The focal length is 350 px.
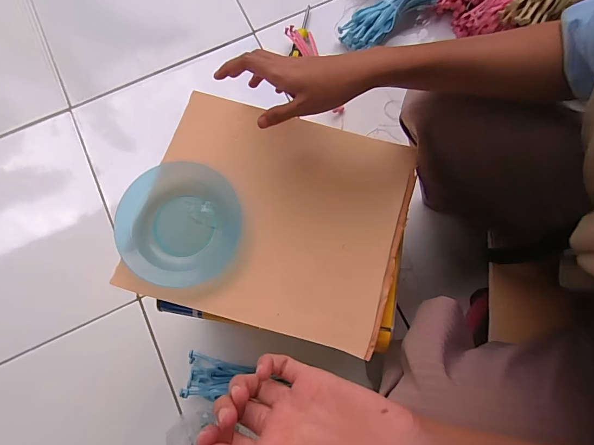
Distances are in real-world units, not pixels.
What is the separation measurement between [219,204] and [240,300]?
10.6 cm

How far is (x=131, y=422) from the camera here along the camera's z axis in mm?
639

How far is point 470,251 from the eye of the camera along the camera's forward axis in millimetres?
634

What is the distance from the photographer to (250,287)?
0.377 metres

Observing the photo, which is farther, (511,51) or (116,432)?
(116,432)

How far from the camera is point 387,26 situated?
653 mm

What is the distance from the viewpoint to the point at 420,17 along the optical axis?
0.713m

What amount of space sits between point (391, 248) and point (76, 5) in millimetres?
1368

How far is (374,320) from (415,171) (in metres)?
0.171

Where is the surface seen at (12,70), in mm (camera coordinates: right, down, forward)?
(-765, -408, 887)

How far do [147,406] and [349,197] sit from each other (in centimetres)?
54.7

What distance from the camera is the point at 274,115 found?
1.109 feet

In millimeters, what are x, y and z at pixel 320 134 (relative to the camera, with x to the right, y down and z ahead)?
(26, -102, 400)

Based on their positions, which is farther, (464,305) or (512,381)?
(464,305)

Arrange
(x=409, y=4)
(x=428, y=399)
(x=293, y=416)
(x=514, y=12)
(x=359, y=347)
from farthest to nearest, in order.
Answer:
(x=409, y=4) > (x=514, y=12) > (x=359, y=347) > (x=428, y=399) > (x=293, y=416)

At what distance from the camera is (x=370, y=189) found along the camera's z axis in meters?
0.399

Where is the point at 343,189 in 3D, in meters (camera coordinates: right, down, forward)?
(0.052, -0.038, 0.397)

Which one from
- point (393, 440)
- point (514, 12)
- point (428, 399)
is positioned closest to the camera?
point (393, 440)

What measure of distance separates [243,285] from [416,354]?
177mm

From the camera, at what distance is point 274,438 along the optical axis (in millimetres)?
223

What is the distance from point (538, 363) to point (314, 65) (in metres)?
0.323

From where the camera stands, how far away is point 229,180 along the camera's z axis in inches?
15.14

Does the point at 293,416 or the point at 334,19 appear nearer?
the point at 293,416
